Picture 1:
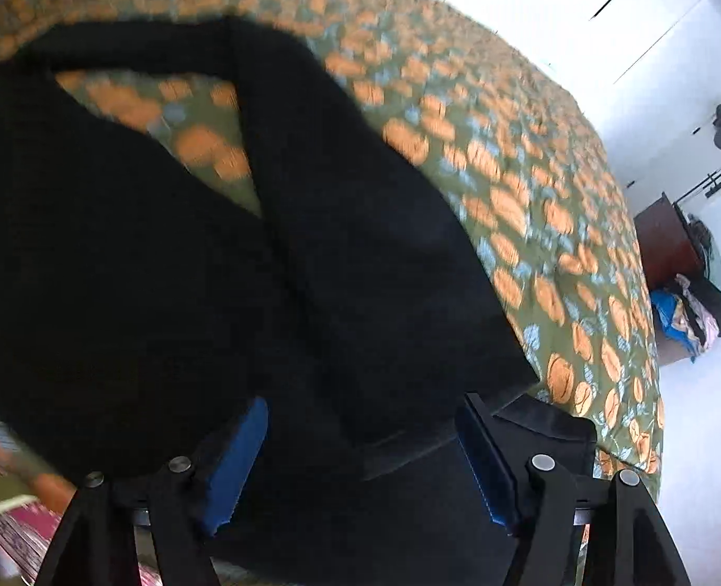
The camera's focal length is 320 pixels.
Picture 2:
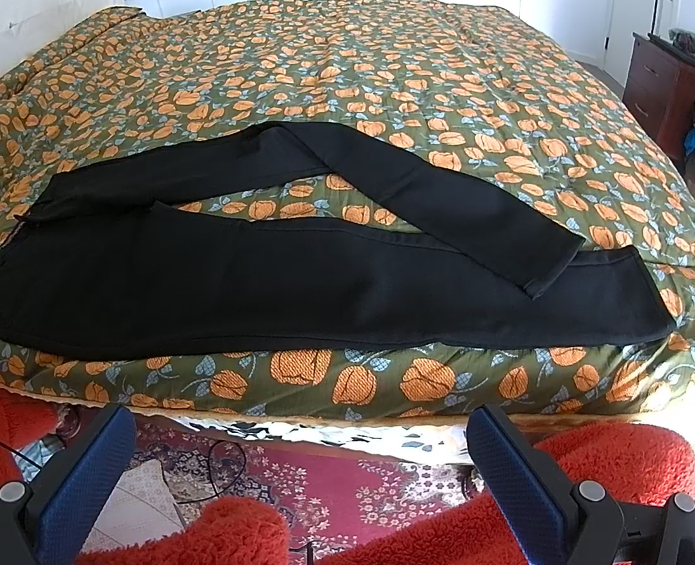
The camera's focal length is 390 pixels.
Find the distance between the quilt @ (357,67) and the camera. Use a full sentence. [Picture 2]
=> Seen from the camera, the quilt @ (357,67) lies at a depth of 780 millimetres.
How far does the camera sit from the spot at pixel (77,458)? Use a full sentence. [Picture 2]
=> Along the camera's viewing axis, the spot at pixel (77,458) is 68 millimetres out.
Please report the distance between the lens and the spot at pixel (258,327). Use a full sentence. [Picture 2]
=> The spot at pixel (258,327) appears at a camera distance of 331 millimetres.
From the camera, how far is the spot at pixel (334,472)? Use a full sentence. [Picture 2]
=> Measured from the camera, the spot at pixel (334,472) is 699 millimetres away.
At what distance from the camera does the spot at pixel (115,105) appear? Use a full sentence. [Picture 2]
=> In camera coordinates, the spot at pixel (115,105) has a depth of 815 millimetres.
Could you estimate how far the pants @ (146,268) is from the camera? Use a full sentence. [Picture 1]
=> The depth of the pants @ (146,268) is 127 millimetres.
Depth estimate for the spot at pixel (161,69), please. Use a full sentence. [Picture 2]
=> The camera's distance to the spot at pixel (161,69) comes out to 971 millimetres.
